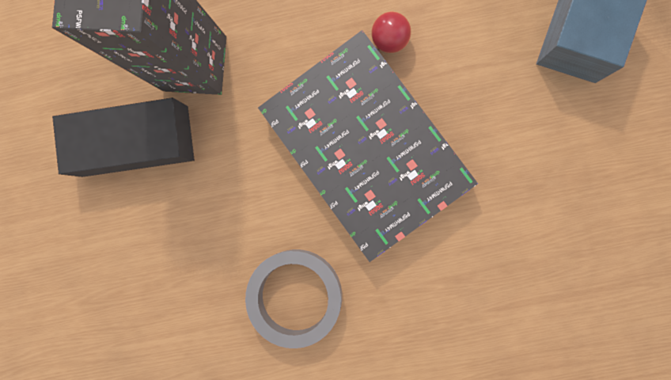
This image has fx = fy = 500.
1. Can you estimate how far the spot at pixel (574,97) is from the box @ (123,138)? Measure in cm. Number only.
48.9
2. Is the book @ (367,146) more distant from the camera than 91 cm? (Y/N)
N
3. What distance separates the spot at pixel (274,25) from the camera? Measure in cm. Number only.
57.0
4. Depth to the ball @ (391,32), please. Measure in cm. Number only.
51.7
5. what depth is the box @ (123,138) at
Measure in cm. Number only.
52.9
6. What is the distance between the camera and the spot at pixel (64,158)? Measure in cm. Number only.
53.3
